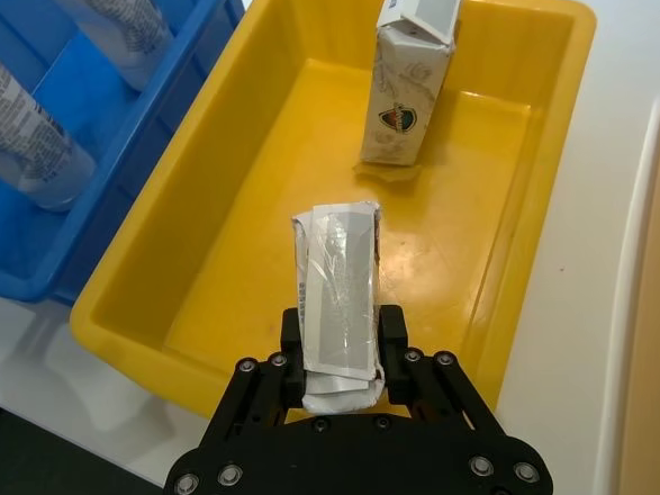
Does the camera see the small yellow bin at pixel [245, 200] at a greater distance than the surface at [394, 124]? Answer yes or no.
Yes
